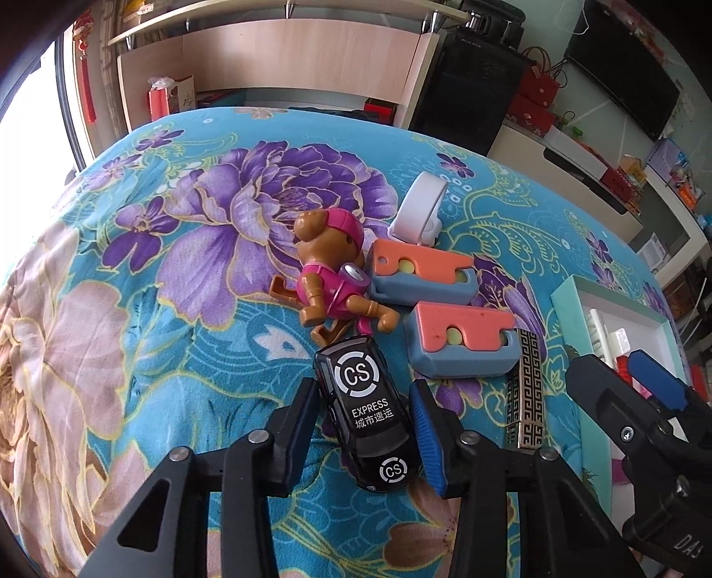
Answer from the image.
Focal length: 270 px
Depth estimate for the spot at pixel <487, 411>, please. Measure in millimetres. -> The distance from the camera to the spot at pixel <487, 411> is 137 millimeters.
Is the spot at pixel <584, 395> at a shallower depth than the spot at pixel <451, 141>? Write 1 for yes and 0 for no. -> 1
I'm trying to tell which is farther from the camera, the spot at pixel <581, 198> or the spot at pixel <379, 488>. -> Comparing the spot at pixel <581, 198> with the spot at pixel <379, 488>, the object at greater depth is the spot at pixel <581, 198>.
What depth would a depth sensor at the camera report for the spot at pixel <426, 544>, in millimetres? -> The photo places the spot at pixel <426, 544> at a depth of 93 millimeters.
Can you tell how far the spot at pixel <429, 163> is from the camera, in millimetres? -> From the viewpoint of this photo, the spot at pixel <429, 163> is 255 millimeters away.
